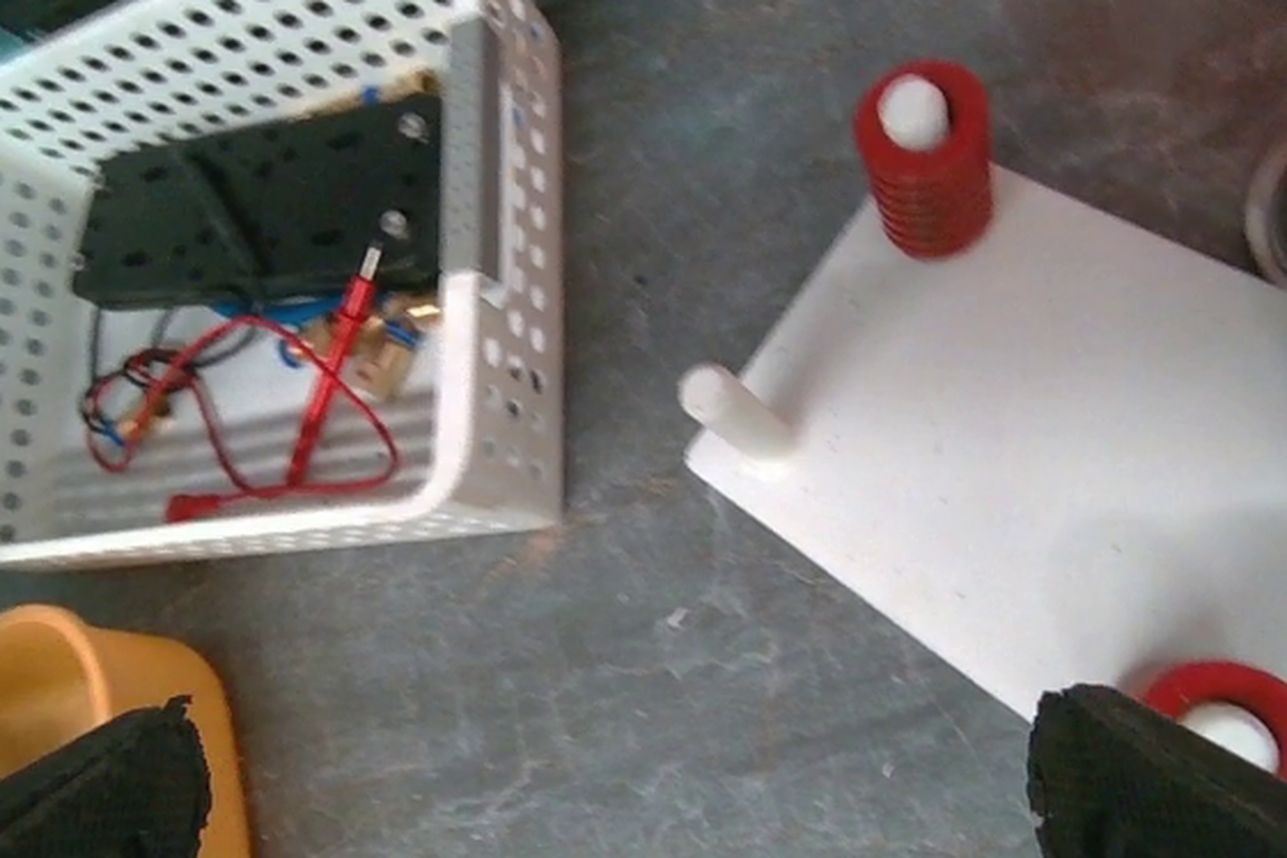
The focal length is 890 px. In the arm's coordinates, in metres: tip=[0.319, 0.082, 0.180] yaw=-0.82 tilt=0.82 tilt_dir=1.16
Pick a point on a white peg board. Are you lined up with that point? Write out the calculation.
White peg board: pixel (1049, 441)
Going straight down, the gripper lands at: (848, 705)
Gap right in the image ≈ 0.058 m
Gap up in the image ≈ 0.065 m
Image right, in the arm's axes = (cos(yaw), sin(yaw)) = (cos(-0.82), sin(-0.82)) = (0.682, -0.731)
Image up, in the arm's axes = (-sin(yaw), cos(yaw)) = (0.731, 0.682)
Move = gap right · image right + gap up · image up = 0.058 · (0.682, -0.731) + 0.065 · (0.731, 0.682) = (0.087, 0.002) m
Target = tip + move = (0.319, 0.082) + (0.087, 0.002) = (0.406, 0.084) m
Length of the move = √(0.087² + 0.002²) = 0.087 m
Lined up (within 0.02 m)? 0.087 ≥ 0.02, so no
